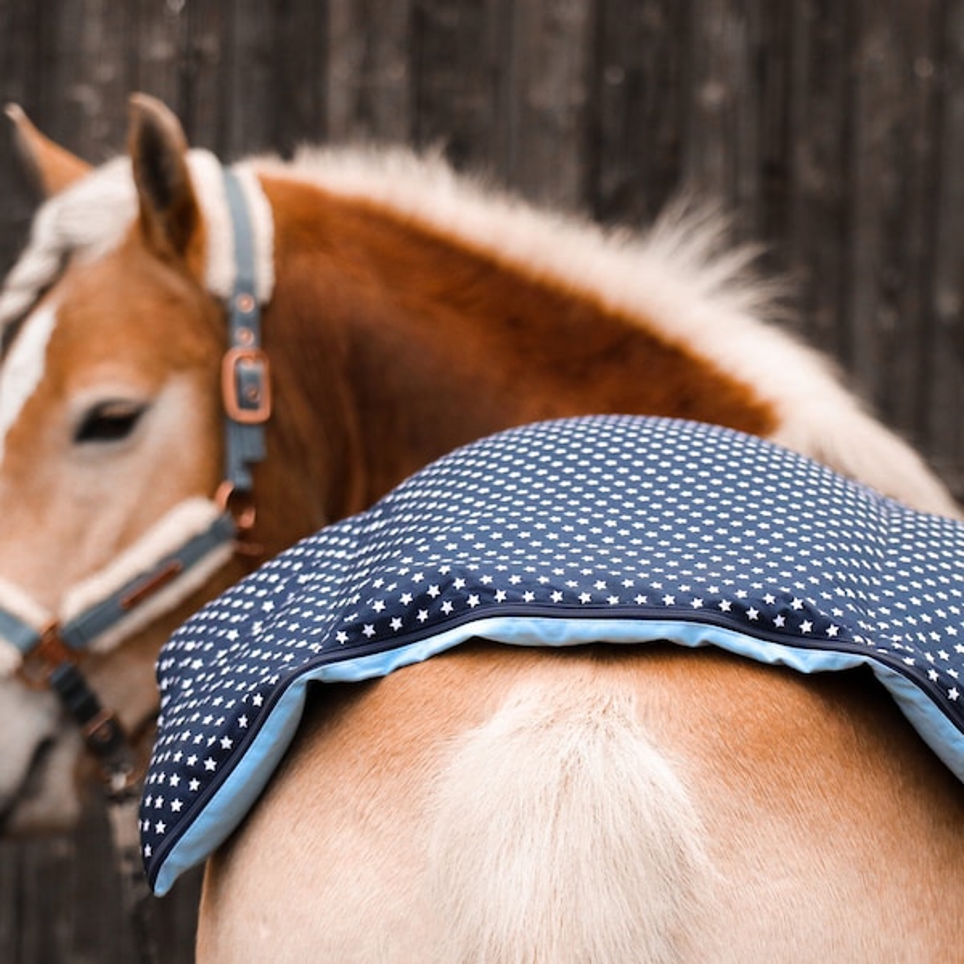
From the camera's viewpoint, the closer of the copper halter buckle located at column 246, row 386 and the point at column 500, row 751 is the point at column 500, row 751.
Between the point at column 0, row 42 and the point at column 677, row 752, the object deeper in the scene is the point at column 0, row 42.
The 3D distance between the copper halter buckle located at column 246, row 386 and the point at column 672, row 574 comes to 58 centimetres.
The z-distance from the camera to the point at column 672, row 574 is 94 centimetres.
The Euclidean distance from the point at column 0, row 42 to the point at column 500, row 751 measures 135 centimetres.
